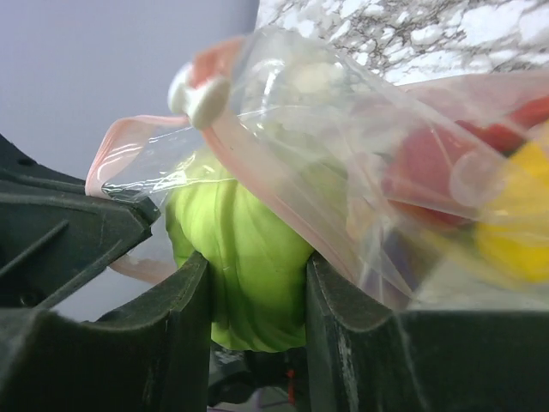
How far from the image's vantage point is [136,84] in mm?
611

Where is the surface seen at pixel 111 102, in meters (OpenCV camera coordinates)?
(-0.290, -0.185, 0.588)

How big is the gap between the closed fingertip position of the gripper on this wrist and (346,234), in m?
0.038

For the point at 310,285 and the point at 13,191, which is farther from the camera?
the point at 13,191

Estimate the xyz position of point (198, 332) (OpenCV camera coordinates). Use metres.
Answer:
(-0.021, 0.034, 0.092)

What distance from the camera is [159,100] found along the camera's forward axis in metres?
0.638

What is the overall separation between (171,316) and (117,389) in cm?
2.1

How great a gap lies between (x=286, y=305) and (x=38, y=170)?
12.8 cm

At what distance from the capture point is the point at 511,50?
316mm

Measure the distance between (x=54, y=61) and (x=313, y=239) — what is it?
23.83 inches

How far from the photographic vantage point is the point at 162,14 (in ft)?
2.058

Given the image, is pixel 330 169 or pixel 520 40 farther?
pixel 520 40

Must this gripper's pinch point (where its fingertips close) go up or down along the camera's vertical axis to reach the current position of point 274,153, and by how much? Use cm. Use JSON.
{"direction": "up", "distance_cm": 4.0}

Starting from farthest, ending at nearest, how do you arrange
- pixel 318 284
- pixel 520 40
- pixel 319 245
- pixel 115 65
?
pixel 115 65
pixel 520 40
pixel 319 245
pixel 318 284

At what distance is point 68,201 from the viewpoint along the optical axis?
0.436 feet

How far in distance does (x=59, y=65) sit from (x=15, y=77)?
64 millimetres

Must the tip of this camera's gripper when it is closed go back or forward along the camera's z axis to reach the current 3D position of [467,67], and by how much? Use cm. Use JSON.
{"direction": "forward", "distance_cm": 19.5}

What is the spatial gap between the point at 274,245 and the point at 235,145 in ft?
0.120

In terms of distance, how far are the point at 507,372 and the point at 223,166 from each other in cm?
9.9

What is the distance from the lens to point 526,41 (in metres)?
0.307

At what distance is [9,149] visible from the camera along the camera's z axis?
0.162 meters

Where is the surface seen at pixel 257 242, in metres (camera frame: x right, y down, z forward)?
(-0.007, 0.012, 0.116)

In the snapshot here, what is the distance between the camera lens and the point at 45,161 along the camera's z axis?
53.7 centimetres

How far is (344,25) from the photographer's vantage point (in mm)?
489

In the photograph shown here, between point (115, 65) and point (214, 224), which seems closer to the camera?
point (214, 224)

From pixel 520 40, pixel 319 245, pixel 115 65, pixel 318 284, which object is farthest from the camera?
pixel 115 65

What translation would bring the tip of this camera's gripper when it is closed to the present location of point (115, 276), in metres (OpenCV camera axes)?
(-0.292, 0.108, 0.469)
